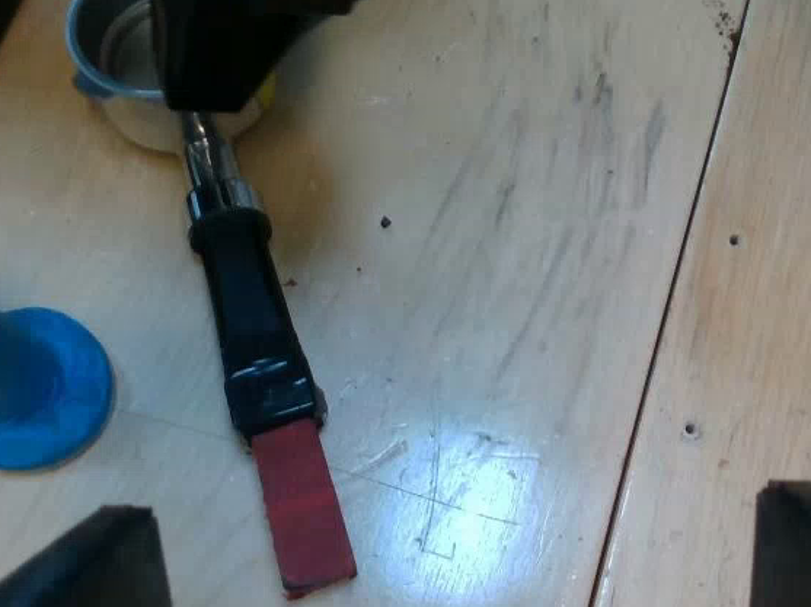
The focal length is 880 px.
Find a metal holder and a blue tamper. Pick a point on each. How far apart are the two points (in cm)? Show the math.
Metal holder: pixel (252, 328), depth ≈ 26.4 cm
Blue tamper: pixel (19, 386), depth ≈ 24.1 cm
Offset in the image plane ≈ 6.0 cm
Depth offset = 26.4 − 24.1 = 2.3 cm
Total distance = √(offset in the image plane² + depth offset²) = √(6.0² + 2.3²) = 6.4 cm
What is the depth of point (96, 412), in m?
0.267
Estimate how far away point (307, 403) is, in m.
0.259
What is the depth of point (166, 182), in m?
0.301
